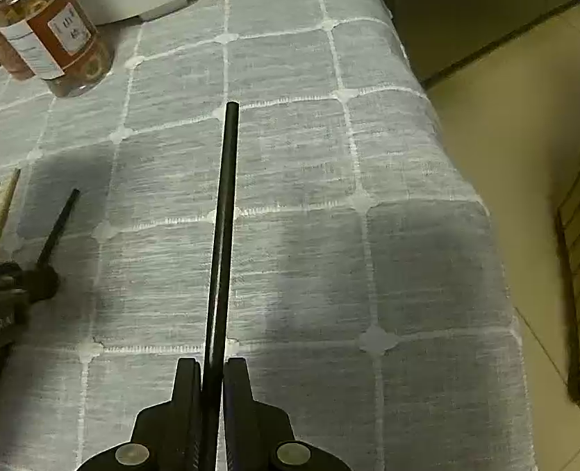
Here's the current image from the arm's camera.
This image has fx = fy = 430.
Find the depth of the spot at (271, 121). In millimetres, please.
238 millimetres.
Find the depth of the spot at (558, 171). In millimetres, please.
543 millimetres.
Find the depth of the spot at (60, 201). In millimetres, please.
240 millimetres.
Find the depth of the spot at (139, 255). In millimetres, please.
215 millimetres.
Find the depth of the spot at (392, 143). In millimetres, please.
219 millimetres.
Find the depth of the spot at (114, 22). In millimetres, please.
315 millimetres.
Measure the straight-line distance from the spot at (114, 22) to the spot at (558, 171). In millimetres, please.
600 millimetres.
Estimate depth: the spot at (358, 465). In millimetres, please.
155 millimetres.
